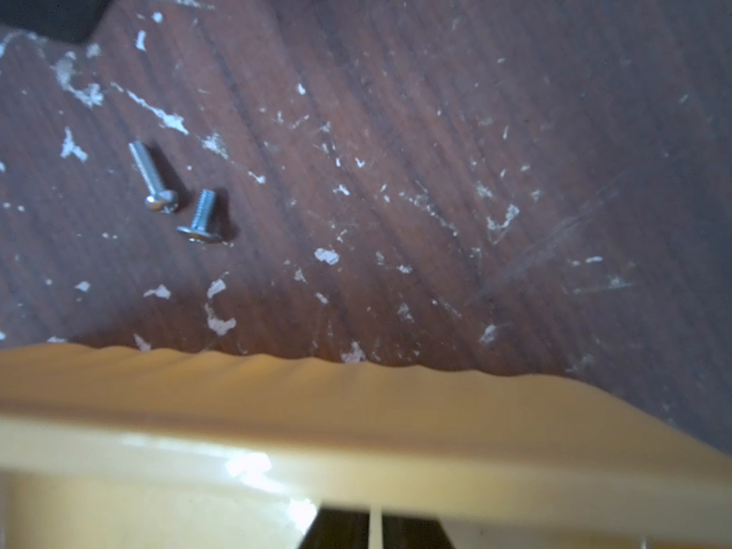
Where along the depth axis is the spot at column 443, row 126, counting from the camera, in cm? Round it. 9 cm
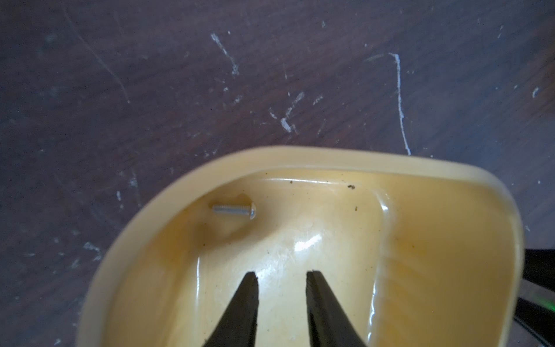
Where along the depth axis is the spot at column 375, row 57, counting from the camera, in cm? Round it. 13 cm
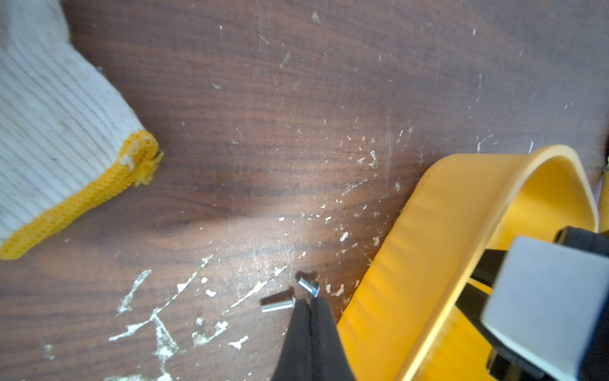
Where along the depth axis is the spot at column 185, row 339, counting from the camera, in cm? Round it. 13 cm
